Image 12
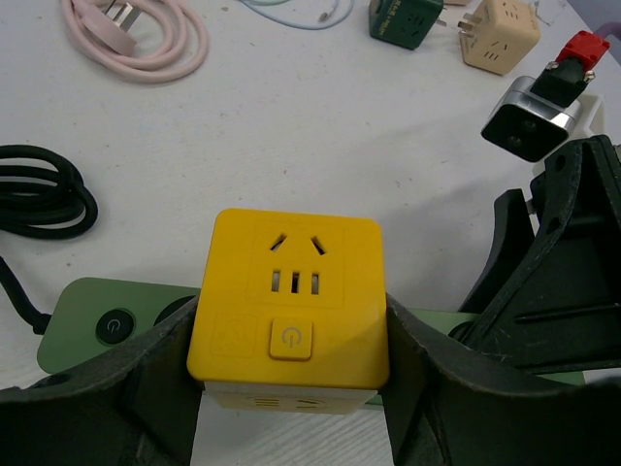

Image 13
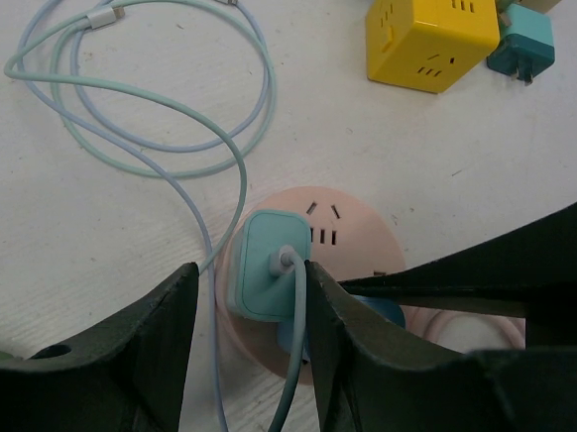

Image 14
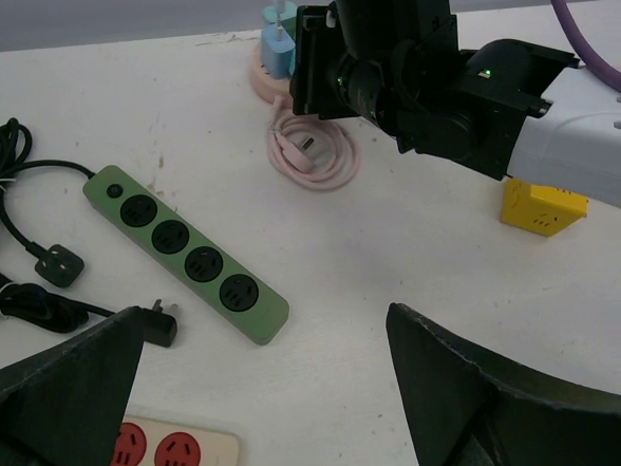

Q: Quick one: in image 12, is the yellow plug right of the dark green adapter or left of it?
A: left
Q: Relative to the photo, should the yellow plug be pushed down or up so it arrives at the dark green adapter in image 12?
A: up
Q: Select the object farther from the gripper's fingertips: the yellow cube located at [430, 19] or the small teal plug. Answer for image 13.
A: the small teal plug
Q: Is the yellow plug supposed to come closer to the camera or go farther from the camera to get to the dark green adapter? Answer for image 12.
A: farther
